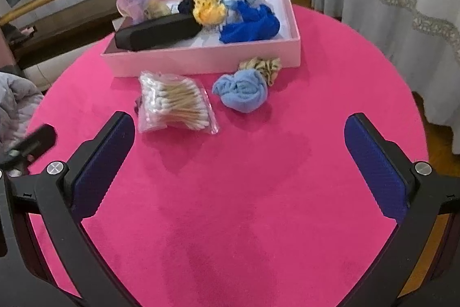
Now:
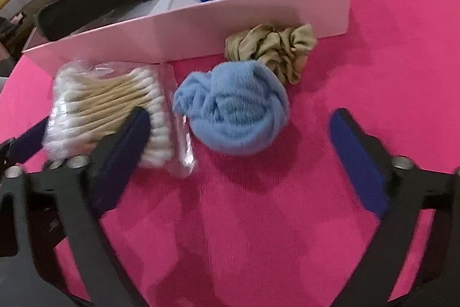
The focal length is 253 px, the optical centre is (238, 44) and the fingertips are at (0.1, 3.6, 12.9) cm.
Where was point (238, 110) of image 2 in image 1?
[246, 87]
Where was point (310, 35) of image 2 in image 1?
[279, 63]
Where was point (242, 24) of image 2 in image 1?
[248, 56]
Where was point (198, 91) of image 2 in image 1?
[227, 82]
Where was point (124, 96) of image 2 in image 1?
[184, 92]
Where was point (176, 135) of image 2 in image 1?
[210, 113]
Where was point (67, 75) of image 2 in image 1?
[149, 76]
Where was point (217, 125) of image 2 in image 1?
[236, 94]
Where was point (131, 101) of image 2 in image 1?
[188, 95]
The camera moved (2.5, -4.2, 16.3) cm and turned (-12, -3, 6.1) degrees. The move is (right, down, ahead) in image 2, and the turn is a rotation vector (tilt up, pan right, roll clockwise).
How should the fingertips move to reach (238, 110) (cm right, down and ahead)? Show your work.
In image 1: (246, 87)
Lens distortion: small
Without the rotation = (246, 87) rotated by (12, 3, -6.1) degrees = (261, 32)
Parallax in y = 32 - 110 = -78 px
Pixels from centre = 32 - 44 = -12 px
Depth = (focal length · move down - pixels from centre · move ahead) / parallax = (253 · (-4.2) - (-12) · 16.3) / (-78) = (-1062.6 - (-195.6)) / (-78) = -867 / (-78) = 11.1 cm
Right of the camera = (x - centre x) · depth / focal length = (238 - 238) · 11.1 / 253 = 0.0 cm
Down from the camera = (y - centre y) · depth / focal length = (110 - 44) · 11.1 / 253 = 2.9 cm
Offset = (right, down, depth) - fingertips = (0.0, 2.9, 11.1) - (0.1, 3.6, 12.9) = (-0.1, -0.7, -1.8) cm
Between the fingers? maybe
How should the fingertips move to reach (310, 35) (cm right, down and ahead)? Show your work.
In image 1: (279, 63)
Lens distortion: small
Without the rotation = (279, 63) rotated by (12, 3, -6.1) degrees = (292, 4)
Parallax in y = 4 - 35 = -31 px
Pixels from centre = 4 - 44 = -40 px
Depth = (focal length · move down - pixels from centre · move ahead) / parallax = (253 · (-4.2) - (-40) · 16.3) / (-31) = (-1062.6 - (-652)) / (-31) = -410.6 / (-31) = 13.2 cm
Right of the camera = (x - centre x) · depth / focal length = (310 - 238) · 13.2 / 253 = 3.8 cm
Down from the camera = (y - centre y) · depth / focal length = (35 - 44) · 13.2 / 253 = -0.5 cm
Offset = (right, down, depth) - fingertips = (3.8, -0.5, 13.2) - (0.1, 3.6, 12.9) = (3.7, -4.1, 0.3) cm
Between the fingers? no
